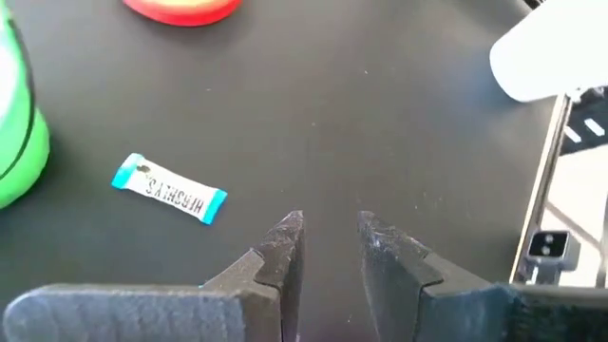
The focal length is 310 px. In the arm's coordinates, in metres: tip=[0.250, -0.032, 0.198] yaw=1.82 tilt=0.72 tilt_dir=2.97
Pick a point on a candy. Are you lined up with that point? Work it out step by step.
Candy: pixel (142, 177)
Where the gripper would land if it went straight down: (243, 253)
Error right in the picture: about -0.097 m
Error up in the picture: about 0.065 m
Picture right, in the arm's axes = (cos(yaw), sin(yaw)) = (cos(1.82), sin(1.82)) = (-0.247, 0.969)
Picture up, in the arm's axes = (-sin(yaw), cos(yaw)) = (-0.969, -0.247)
Move = error right * picture right + error up * picture up = -0.097 * (-0.247, 0.969) + 0.065 * (-0.969, -0.247) = (-0.039, -0.110) m
Goal = tip + move = (0.250, -0.032) + (-0.039, -0.110) = (0.211, -0.142) m
Distance to move = sqrt((-0.039)^2 + (-0.110)^2) = 0.117 m
Lined up (within 0.02 m)? 0.117 >= 0.02, so no
